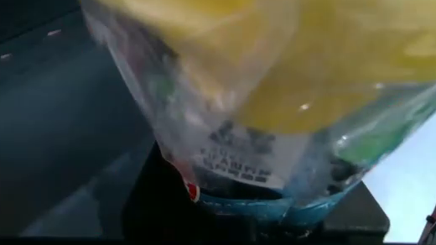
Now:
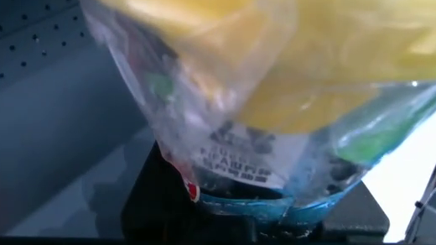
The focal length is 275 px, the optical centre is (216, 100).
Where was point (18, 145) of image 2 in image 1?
[21, 156]
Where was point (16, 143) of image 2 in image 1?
[18, 154]
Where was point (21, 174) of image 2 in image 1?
[24, 187]
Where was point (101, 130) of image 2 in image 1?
[109, 141]
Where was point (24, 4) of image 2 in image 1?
[29, 6]
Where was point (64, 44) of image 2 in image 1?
[69, 46]
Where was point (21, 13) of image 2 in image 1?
[25, 15]
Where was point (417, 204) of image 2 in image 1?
[429, 218]
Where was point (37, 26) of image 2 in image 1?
[42, 28]
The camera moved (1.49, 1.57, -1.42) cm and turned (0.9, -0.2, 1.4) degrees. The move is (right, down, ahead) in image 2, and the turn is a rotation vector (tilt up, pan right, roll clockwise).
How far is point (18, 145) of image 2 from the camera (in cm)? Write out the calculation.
Match in image 1: (21, 156)
Lens distortion: small
With the camera's turn undone = (21, 156) rotated by (-0.9, 0.2, -1.4) degrees = (23, 165)
Parallax in y = 165 - 145 = 20 px
Pixels from centre = 165 - 100 = 65 px
Depth = (focal length * move down - pixels from centre * move ahead) / parallax = (275 * 1.57 - 65 * (-1.42)) / 20 = (431.75 - (-92.3)) / 20 = 524.05 / 20 = 26.2 cm
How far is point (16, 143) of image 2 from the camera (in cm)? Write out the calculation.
Match in image 1: (18, 154)
Lens distortion: small
With the camera's turn undone = (18, 154) rotated by (-0.9, 0.2, -1.4) degrees = (20, 163)
Parallax in y = 163 - 143 = 20 px
Pixels from centre = 163 - 100 = 63 px
Depth = (focal length * move down - pixels from centre * move ahead) / parallax = (275 * 1.57 - 63 * (-1.42)) / 20 = (431.75 - (-89.46)) / 20 = 521.21 / 20 = 26.1 cm
